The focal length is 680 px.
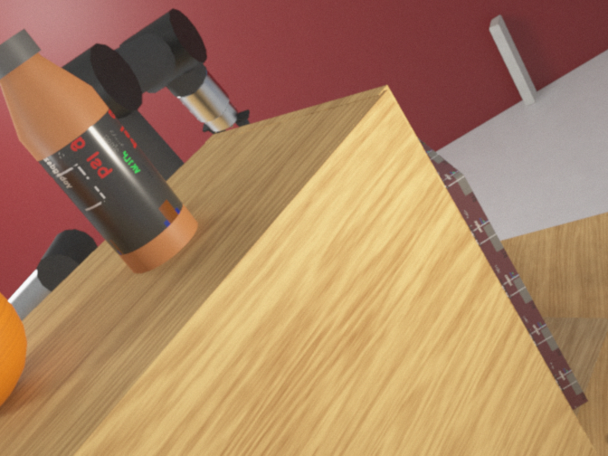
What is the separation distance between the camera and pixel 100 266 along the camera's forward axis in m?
0.441

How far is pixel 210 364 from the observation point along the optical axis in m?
0.312

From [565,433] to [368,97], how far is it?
30.5cm

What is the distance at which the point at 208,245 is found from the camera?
36.5 centimetres

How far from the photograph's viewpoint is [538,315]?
644 mm

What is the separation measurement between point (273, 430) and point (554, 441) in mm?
271

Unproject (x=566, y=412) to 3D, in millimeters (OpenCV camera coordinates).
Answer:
(201, 141, 521)

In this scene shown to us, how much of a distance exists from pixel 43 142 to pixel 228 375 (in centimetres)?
15.3

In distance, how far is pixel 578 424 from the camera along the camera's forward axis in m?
0.532

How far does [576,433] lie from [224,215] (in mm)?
337

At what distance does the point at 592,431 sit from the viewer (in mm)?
668

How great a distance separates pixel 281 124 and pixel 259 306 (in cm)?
17.5

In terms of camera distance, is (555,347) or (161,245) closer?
(161,245)

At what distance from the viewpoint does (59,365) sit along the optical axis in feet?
1.144

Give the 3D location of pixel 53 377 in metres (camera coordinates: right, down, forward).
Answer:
(-0.126, 0.076, 0.339)

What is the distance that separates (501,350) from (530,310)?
0.620ft

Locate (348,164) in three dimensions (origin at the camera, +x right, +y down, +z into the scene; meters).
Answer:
(0.025, -0.036, 0.379)

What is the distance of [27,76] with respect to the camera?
0.341 m

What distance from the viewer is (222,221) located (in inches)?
15.09
